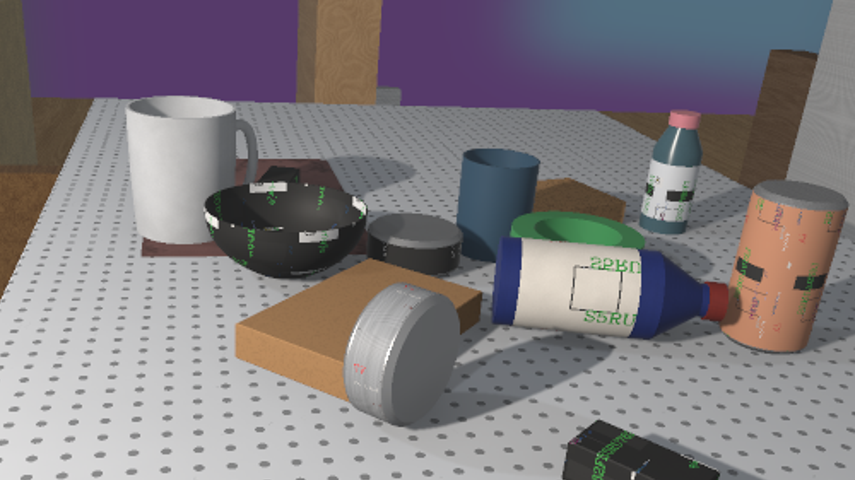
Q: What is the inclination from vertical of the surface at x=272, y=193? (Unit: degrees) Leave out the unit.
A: 8
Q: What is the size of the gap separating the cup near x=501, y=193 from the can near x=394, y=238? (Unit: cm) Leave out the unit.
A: 1.6
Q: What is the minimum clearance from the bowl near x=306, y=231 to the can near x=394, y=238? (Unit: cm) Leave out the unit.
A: 0.9
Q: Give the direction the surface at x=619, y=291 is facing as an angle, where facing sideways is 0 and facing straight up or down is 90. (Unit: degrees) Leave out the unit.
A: 23
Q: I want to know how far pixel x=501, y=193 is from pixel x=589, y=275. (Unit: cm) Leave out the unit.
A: 16.8
